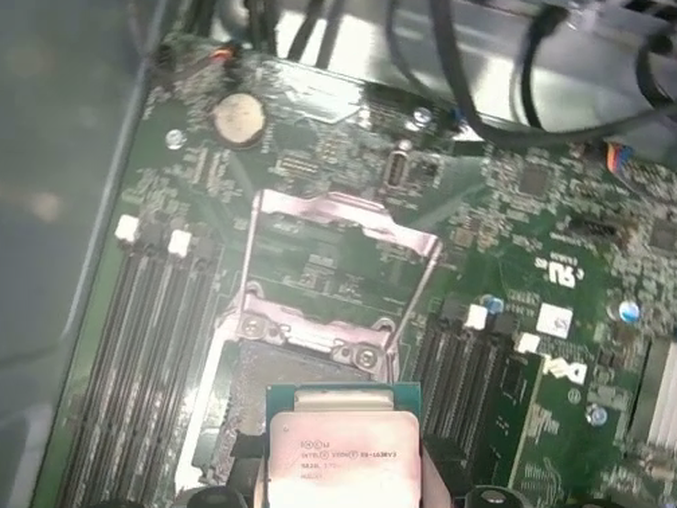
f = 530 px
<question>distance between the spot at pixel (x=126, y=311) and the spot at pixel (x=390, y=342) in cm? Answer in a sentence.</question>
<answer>In the real scene, the spot at pixel (x=126, y=311) and the spot at pixel (x=390, y=342) are separated by 10.6 centimetres, point to point.</answer>
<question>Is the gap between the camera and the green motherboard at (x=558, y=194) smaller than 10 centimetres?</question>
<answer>No</answer>
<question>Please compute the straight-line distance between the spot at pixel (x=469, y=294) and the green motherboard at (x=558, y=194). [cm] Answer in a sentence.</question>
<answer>The actual distance between the spot at pixel (x=469, y=294) and the green motherboard at (x=558, y=194) is close to 5.6 centimetres.</answer>
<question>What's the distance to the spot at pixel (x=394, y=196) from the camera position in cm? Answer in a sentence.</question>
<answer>The scene depth at the spot at pixel (x=394, y=196) is 22.0 centimetres.</answer>
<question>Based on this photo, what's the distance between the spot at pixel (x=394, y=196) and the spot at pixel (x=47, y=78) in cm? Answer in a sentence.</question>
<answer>From the spot at pixel (x=394, y=196) to the spot at pixel (x=47, y=78) it is 13.2 centimetres.</answer>
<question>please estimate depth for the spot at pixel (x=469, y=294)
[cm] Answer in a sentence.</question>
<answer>Looking through the camera, the spot at pixel (x=469, y=294) is about 22.1 centimetres away.</answer>
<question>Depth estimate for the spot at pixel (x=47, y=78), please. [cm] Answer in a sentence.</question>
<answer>The distance from the camera to the spot at pixel (x=47, y=78) comes out to 14.6 centimetres.</answer>
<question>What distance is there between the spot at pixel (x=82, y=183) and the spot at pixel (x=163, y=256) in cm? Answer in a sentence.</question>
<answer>The 3D distance between the spot at pixel (x=82, y=183) and the spot at pixel (x=163, y=256) comes to 4.1 centimetres.</answer>
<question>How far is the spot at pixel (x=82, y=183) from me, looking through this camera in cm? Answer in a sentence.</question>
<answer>The camera is separated from the spot at pixel (x=82, y=183) by 18.6 centimetres.</answer>
